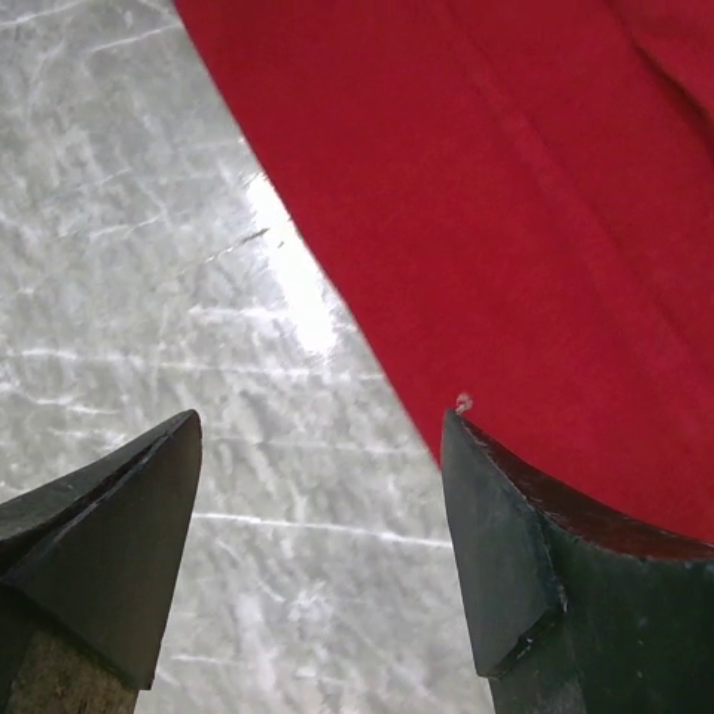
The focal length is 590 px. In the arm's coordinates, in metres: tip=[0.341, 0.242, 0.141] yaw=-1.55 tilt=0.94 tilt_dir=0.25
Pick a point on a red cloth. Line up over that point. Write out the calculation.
Red cloth: pixel (543, 194)
Where the gripper would land: (410, 401)
Offset right in the image ≈ 0.059 m
Offset up in the image ≈ 0.089 m
Image right, in the arm's axes = (cos(yaw), sin(yaw)) = (cos(-1.55), sin(-1.55)) = (0.021, -1.000)
Image up, in the arm's axes = (-sin(yaw), cos(yaw)) = (1.000, 0.021)
Move = offset right × image right + offset up × image up = 0.059 × (0.021, -1.000) + 0.089 × (1.000, 0.021) = (0.090, -0.057) m
Goal = tip + move = (0.341, 0.242) + (0.090, -0.057) = (0.431, 0.185) m
Length of the move = √(0.090² + (-0.057)²) = 0.107 m
Already lined up (within 0.02 m)? 0.107 ≥ 0.02, so no
